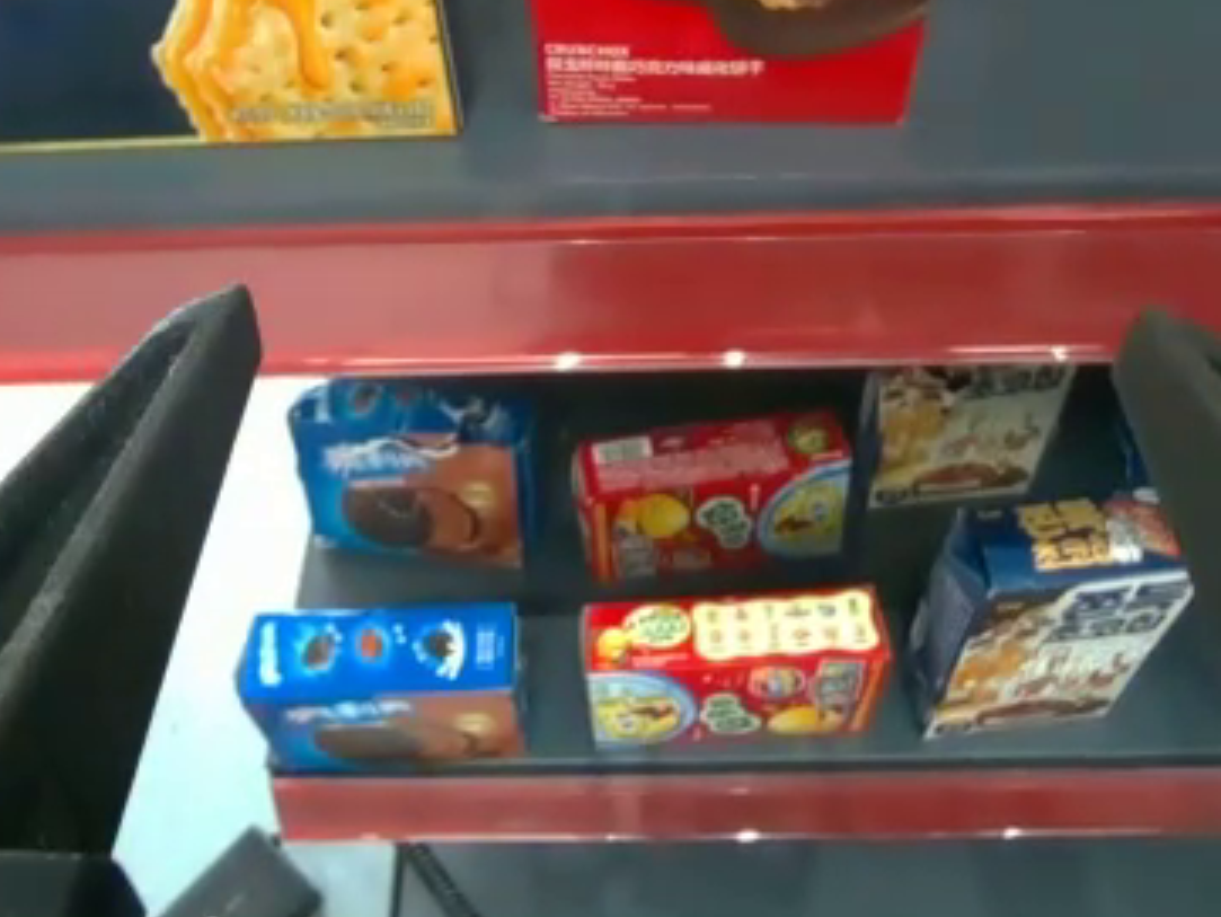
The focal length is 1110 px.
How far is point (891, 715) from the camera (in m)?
0.567
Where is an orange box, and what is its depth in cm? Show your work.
Pixel: (715, 668)
Edges: (585, 678), (892, 657)
Span in pixels = sqrt((892 - 585)^2 + (678 - 657)^2) = 308 px
Real span: about 14.5 cm
Distance from the camera = focal length * real span / span in pixels = 1110 * 14.5 / 308 = 52.3 cm
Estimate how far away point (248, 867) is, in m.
0.903
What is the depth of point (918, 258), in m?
0.274
